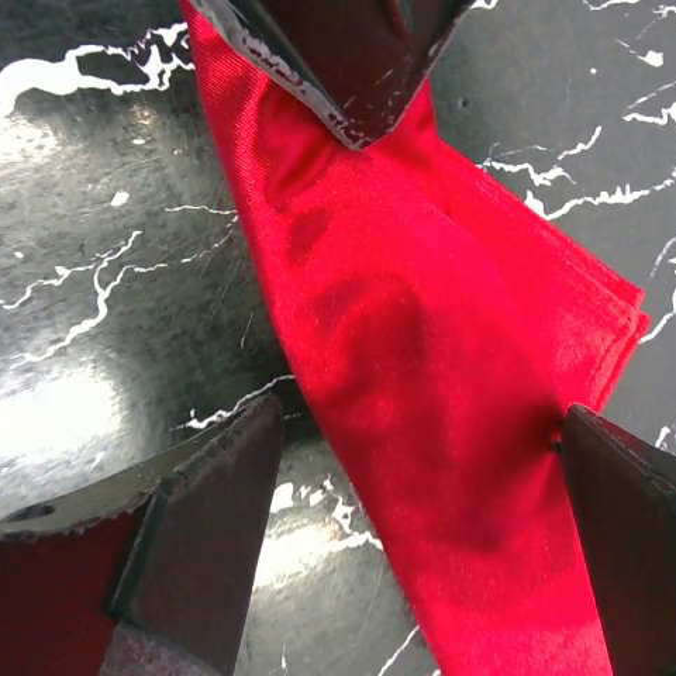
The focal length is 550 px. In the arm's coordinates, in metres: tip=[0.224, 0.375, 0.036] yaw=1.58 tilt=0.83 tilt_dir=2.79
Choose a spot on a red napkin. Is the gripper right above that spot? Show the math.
Red napkin: at (441, 320)
Going straight down, the gripper lands at: (414, 415)
Error right in the image ~ 0.006 m
Error up in the image ~ 0.026 m
Image right, in the arm's axes = (cos(yaw), sin(yaw)) = (cos(1.58), sin(1.58)) = (-0.009, 1.000)
Image up, in the arm's axes = (-sin(yaw), cos(yaw)) = (-1.000, -0.009)
Move = error right * image right + error up * image up = 0.006 * (-0.009, 1.000) + 0.026 * (-1.000, -0.009) = (-0.026, 0.006) m
Goal = tip + move = (0.224, 0.375) + (-0.026, 0.006) = (0.198, 0.381) m
Distance to move = sqrt((-0.026)**2 + 0.006**2) = 0.027 m
Lined up (within 0.02 m)? 0.027 >= 0.02, so no
